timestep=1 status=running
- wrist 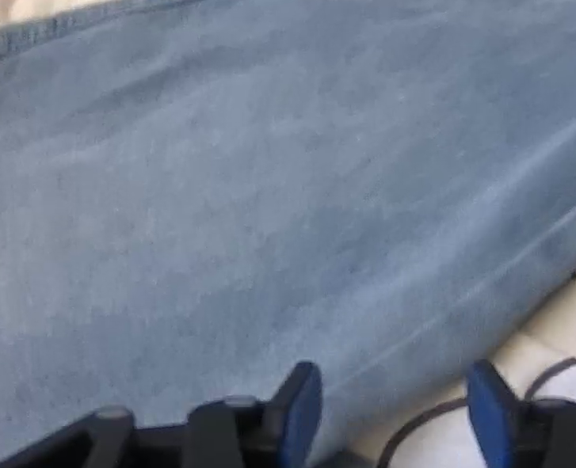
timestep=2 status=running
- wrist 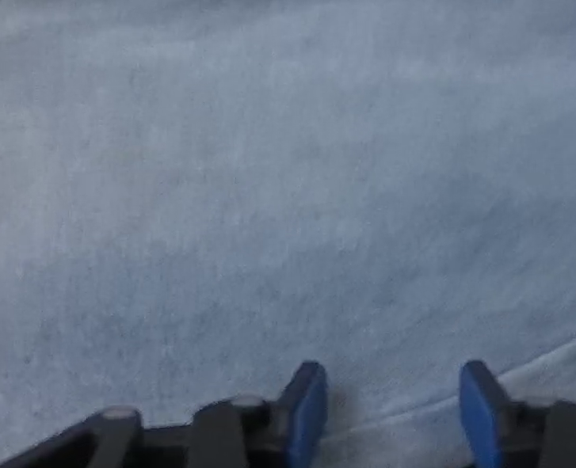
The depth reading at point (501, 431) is 4 inches.
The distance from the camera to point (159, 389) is 7 inches.
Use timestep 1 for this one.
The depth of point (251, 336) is 9 inches.
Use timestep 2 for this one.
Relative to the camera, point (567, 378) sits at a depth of 7 inches.
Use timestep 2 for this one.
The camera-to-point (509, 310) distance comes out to 7 inches.
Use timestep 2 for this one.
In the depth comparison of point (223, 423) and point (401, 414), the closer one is point (223, 423).
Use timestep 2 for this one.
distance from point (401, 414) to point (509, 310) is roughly 2 inches
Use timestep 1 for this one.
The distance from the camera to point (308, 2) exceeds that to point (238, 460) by 9 inches.
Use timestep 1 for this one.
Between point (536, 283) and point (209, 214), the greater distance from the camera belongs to point (209, 214).
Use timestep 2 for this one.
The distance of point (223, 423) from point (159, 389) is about 4 inches.
